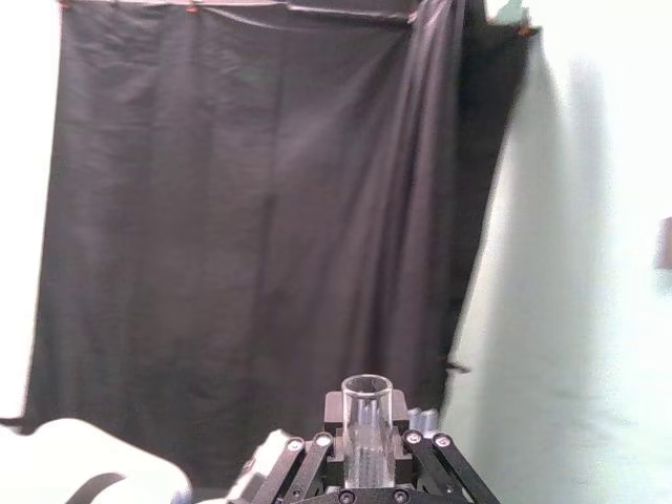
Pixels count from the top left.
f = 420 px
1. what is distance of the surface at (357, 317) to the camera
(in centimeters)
102.7 cm
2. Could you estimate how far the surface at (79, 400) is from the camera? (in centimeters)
104.6 cm
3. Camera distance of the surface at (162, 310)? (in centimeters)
105.8 cm
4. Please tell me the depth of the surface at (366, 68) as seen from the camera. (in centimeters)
109.7 cm
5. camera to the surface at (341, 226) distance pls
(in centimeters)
108.7 cm
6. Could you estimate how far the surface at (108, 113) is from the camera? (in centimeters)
104.3 cm
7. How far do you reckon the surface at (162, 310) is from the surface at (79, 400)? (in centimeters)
31.2 cm
